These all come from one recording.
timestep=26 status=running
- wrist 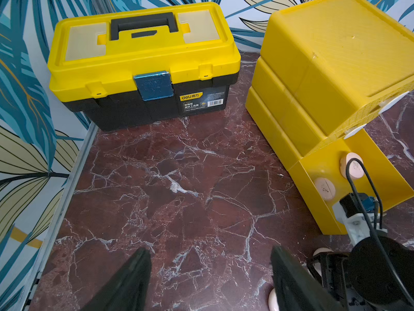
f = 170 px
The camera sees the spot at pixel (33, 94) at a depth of 35.2 centimeters.
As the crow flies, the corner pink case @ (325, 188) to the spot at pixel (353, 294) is 19.0 centimeters.
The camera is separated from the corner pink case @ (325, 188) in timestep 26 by 37.1 centimeters.
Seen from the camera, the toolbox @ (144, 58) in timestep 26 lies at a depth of 30.7 centimeters.
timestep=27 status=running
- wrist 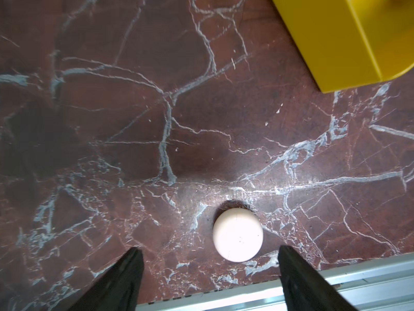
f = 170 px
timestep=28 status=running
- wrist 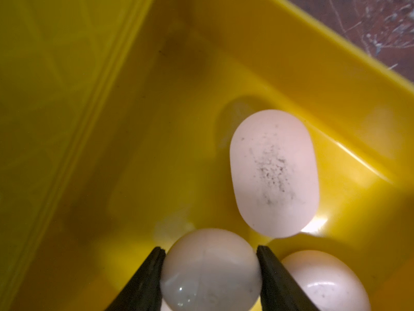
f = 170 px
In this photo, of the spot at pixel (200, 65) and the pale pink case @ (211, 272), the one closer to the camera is the pale pink case @ (211, 272).
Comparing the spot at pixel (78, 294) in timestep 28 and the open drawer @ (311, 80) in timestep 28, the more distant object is the spot at pixel (78, 294) in timestep 28.
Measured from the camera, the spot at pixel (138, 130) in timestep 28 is 12.7 centimeters away.
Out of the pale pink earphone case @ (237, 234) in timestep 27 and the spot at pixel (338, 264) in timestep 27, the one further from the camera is the spot at pixel (338, 264) in timestep 27.
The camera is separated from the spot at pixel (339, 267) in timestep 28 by 9.0 centimeters.
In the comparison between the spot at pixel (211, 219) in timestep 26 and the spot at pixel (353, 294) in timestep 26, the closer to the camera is the spot at pixel (353, 294) in timestep 26.
